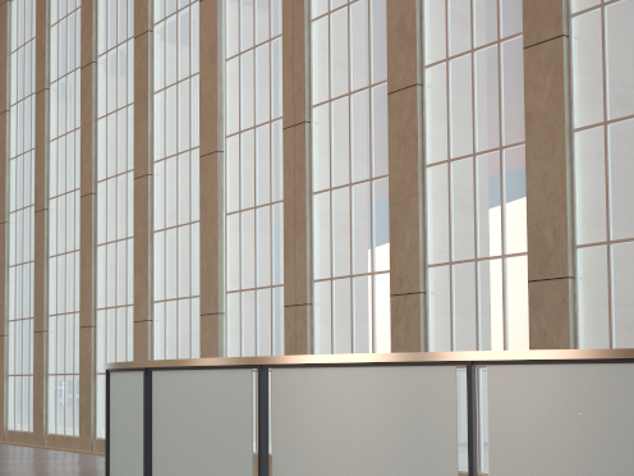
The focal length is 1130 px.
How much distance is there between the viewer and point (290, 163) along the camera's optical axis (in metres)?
22.2

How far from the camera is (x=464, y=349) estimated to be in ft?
58.9

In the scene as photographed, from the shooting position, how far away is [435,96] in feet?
62.2

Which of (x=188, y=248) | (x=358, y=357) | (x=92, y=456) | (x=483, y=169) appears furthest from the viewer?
(x=188, y=248)

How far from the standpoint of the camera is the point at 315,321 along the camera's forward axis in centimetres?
2141

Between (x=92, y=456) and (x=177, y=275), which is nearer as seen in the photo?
(x=92, y=456)

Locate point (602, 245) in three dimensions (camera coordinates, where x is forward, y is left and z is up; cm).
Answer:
(1574, -398, -10)

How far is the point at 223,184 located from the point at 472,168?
788 cm

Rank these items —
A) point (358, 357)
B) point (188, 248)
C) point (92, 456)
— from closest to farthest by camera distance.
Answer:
point (358, 357) → point (92, 456) → point (188, 248)

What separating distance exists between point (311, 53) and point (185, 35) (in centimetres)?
536

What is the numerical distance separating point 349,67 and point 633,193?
7.14 metres

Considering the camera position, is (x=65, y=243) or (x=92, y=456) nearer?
(x=92, y=456)

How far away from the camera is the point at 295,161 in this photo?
22.0 metres

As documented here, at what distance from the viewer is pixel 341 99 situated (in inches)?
833

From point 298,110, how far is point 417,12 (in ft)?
12.1

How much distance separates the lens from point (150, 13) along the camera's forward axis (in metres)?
27.8

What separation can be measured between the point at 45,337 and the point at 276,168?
40.6 feet

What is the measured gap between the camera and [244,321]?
77.1 feet

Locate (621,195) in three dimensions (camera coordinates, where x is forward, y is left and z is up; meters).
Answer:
(15.56, -4.19, 0.58)

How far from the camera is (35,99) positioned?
112ft

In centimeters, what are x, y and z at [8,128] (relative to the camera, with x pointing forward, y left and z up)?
(3563, 962, 339)

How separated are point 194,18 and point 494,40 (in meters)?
10.1
